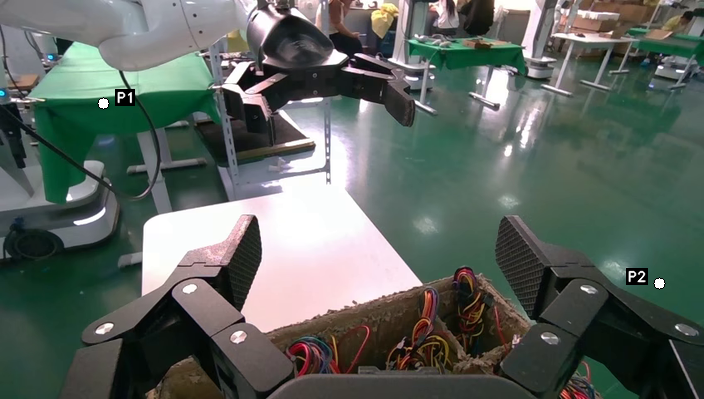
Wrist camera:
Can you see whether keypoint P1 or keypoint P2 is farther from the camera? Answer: Keypoint P2
